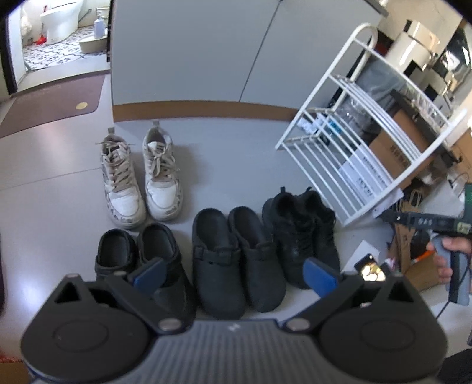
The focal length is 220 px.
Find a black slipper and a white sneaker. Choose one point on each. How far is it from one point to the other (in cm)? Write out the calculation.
Black slipper: pixel (217, 252), depth ≈ 47.1 cm
White sneaker: pixel (162, 185), depth ≈ 55.9 cm
Offset in the image plane ≈ 21.9 cm
Depth offset = 55.9 − 47.1 = 8.8 cm
Distance = √(offset in the image plane² + depth offset²) = √(21.9² + 8.8²) = 23.6 cm
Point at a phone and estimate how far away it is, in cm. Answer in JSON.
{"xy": [368, 267], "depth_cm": 64.3}
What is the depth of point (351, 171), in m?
0.886
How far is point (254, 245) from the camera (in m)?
0.582
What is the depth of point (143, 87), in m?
0.620
